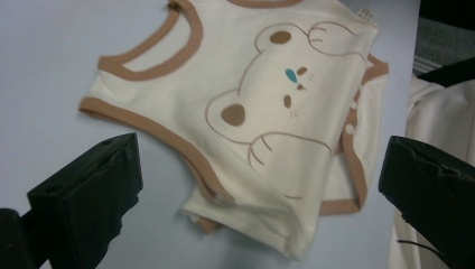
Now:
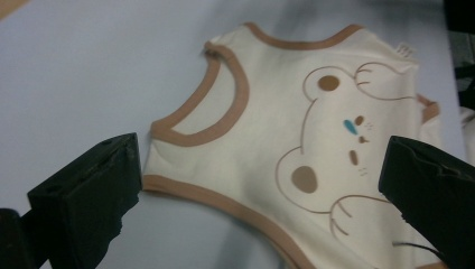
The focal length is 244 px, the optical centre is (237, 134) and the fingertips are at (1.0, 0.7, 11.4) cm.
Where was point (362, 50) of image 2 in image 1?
[321, 11]
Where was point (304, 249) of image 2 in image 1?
[216, 170]
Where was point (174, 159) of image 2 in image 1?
[116, 89]
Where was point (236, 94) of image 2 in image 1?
[189, 41]
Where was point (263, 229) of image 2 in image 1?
[184, 151]
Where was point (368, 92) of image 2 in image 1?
[317, 48]
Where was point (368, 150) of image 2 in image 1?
[303, 97]
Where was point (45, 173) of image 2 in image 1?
out of view
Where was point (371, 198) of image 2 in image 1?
[295, 137]
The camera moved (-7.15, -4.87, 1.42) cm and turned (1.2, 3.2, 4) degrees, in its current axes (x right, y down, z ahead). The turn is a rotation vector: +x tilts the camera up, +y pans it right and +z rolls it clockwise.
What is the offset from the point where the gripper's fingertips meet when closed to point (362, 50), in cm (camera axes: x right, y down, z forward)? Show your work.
Same point in image 1: (321, 11)
Lens distortion: small
Corrected for the turn = (321, 11) rotated by (-1.2, -3.2, -4) degrees = (297, 14)
Disparity in x = 297 - 362 = -65 px
Pixels from centre = 297 - 237 = 60 px
Depth = (focal length * move right - pixels from centre * move ahead) / disparity = (244 * (-7.15) - 60 * 1.42) / (-65) = (-1744.6 - 85.2) / (-65) = -1829.8 / (-65) = 28.2 cm
Right of the camera ≈ 14.6 cm
Down from the camera ≈ -9.8 cm
Offset = (right, down, depth) - fingertips = (14.6, -9.8, 28.2) - (1.0, 0.7, 11.4) = (13.6, -10.5, 16.8) cm
Is that point where the fingertips would close? no
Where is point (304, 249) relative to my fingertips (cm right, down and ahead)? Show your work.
Same point in image 1: (216, 170)
Lens distortion: small
Corrected for the turn = (216, 170) rotated by (-1.2, -3.2, -4) degrees = (205, 177)
Disparity in x = 205 - 304 = -99 px
Pixels from centre = 205 - 237 = -32 px
Depth = (focal length * move right - pixels from centre * move ahead) / disparity = (244 * (-7.15) - (-32) * 1.42) / (-99) = (-1744.6 - (-45.44)) / (-99) = -1699.16 / (-99) = 17.2 cm
Right of the camera = (x - centre x) * depth / focal length = (304 - 237) * 17.2 / 244 = 4.7 cm
Down from the camera = (y - centre y) * depth / focal length = (249 - 134) * 17.2 / 244 = 8.1 cm
Offset = (right, down, depth) - fingertips = (4.7, 8.1, 17.2) - (1.0, 0.7, 11.4) = (3.7, 7.4, 5.8) cm
Is that point where the fingertips would close? no
